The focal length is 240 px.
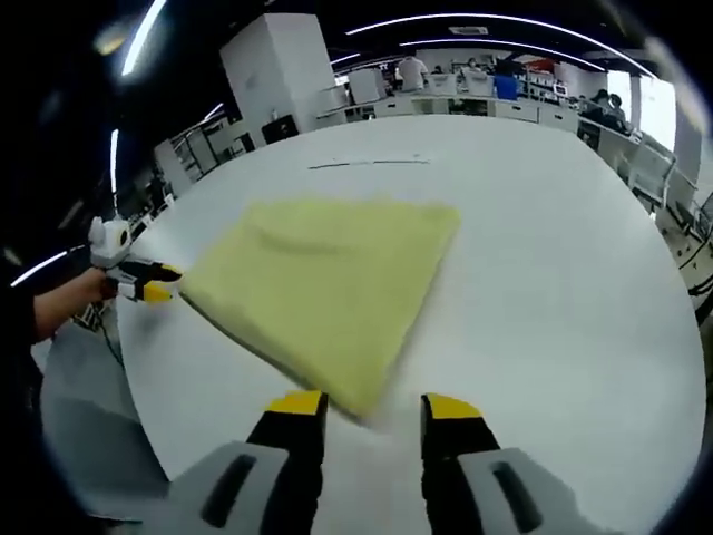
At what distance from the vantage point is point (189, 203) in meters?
0.765

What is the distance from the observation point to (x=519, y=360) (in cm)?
12.8

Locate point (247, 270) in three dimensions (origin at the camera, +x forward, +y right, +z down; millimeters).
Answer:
(265, -150, -18)

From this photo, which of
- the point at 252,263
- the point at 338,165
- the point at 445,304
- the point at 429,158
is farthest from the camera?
the point at 338,165

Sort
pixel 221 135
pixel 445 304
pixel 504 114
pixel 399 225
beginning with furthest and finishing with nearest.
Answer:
pixel 221 135 → pixel 504 114 → pixel 399 225 → pixel 445 304

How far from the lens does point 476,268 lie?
18.7 cm

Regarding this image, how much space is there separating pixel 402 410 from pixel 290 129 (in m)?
2.952

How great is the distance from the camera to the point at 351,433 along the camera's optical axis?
127 millimetres

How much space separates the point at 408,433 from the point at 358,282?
129 mm

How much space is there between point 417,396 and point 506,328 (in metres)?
0.079

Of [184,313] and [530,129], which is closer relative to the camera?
[184,313]

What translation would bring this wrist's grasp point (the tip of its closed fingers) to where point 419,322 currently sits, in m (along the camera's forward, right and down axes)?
(0.041, 0.026, -0.027)

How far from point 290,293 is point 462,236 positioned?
17.9cm

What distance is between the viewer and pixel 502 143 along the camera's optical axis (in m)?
0.386

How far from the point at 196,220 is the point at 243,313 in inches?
20.57

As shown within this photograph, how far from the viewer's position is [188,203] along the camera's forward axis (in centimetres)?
77.6

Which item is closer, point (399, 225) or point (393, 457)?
point (393, 457)

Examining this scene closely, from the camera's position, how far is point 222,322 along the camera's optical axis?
0.717 ft

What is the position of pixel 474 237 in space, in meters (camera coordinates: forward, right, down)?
(0.211, 0.103, -0.046)

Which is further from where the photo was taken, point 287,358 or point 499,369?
point 287,358

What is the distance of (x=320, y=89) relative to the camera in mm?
2282

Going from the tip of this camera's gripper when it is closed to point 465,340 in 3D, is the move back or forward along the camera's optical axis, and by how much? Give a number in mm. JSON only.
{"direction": "forward", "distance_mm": 22}

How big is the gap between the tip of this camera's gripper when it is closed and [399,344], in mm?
34

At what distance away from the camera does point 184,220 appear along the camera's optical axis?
59.6 centimetres

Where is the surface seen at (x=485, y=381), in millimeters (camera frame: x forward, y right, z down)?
(128, 74, 62)

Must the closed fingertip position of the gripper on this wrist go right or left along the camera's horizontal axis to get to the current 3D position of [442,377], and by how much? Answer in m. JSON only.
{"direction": "right", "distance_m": 0.037}
